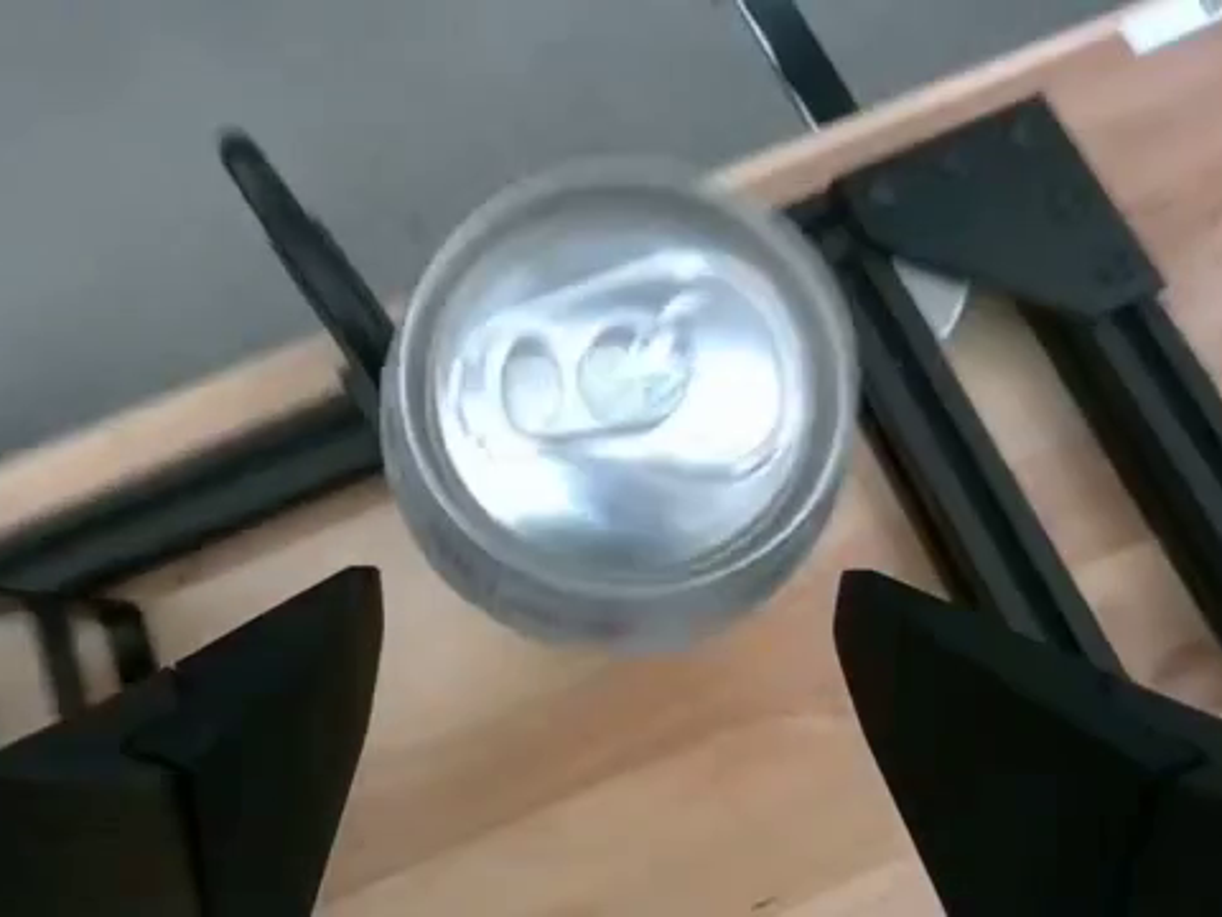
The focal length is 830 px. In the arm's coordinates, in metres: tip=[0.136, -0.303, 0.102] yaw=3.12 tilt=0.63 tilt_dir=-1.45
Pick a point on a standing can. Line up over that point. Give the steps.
Standing can: pixel (619, 396)
Where the gripper would land: (615, 603)
Offset right in the picture ≈ 0.001 m
Offset up in the picture ≈ 0.028 m
Picture right, in the arm's axes = (cos(yaw), sin(yaw)) = (cos(3.12), sin(3.12)) = (-1.000, 0.022)
Picture up, in the arm's axes = (-sin(yaw), cos(yaw)) = (-0.022, -1.000)
Move = offset right × picture right + offset up × picture up = 0.001 × (-1.000, 0.022) + 0.028 × (-0.022, -1.000) = (-0.002, -0.028) m
Goal = tip + move = (0.136, -0.303) + (-0.002, -0.028) = (0.134, -0.331) m
Distance to move = √((-0.002)² + (-0.028)²) = 0.028 m
Lined up already (within 0.02 m)? 0.028 ≥ 0.02, so no
